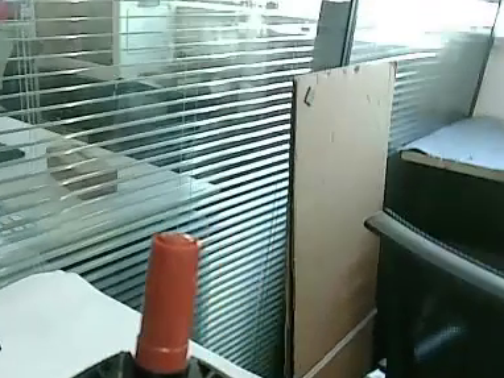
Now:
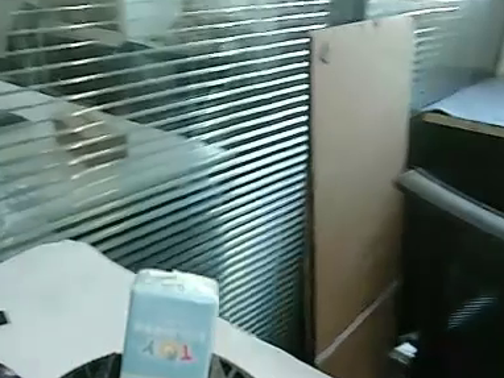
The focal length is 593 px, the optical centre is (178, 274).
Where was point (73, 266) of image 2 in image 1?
[63, 295]
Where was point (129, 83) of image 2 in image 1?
[124, 122]
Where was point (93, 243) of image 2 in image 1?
[82, 273]
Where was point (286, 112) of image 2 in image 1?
[271, 150]
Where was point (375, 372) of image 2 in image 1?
out of view
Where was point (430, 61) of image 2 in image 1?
[410, 103]
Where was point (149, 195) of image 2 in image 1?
[138, 227]
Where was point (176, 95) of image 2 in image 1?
[167, 133]
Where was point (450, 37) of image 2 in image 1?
[427, 81]
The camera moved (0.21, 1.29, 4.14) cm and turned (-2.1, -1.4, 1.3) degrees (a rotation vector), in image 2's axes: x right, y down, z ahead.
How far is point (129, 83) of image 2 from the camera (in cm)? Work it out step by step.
Match in image 1: (124, 122)
Lens distortion: small
With the camera's turn undone = (124, 122) rotated by (2.1, 1.4, -1.3) degrees = (134, 100)
Parallax in y = 100 − 83 = 17 px
Pixels from centre = 100 − 274 = -174 px
Depth = (focal length × move down − pixels from centre × move ahead) / parallax = (593 × 1.29 − (-174) × 4.14) / 17 = (764.97 − (-720.36)) / 17 = 1485.33 / 17 = 87.4 cm
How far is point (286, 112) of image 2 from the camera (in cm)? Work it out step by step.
Match in image 1: (271, 150)
Lens distortion: small
With the camera's turn undone = (271, 150) rotated by (2.1, 1.4, -1.3) degrees = (284, 124)
Parallax in y = 124 − 112 = 12 px
Pixels from centre = 124 − 274 = -150 px
Depth = (focal length × move down − pixels from centre × move ahead) / parallax = (593 × 1.29 − (-150) × 4.14) / 12 = (764.97 − (-621)) / 12 = 1385.97 / 12 = 115.5 cm
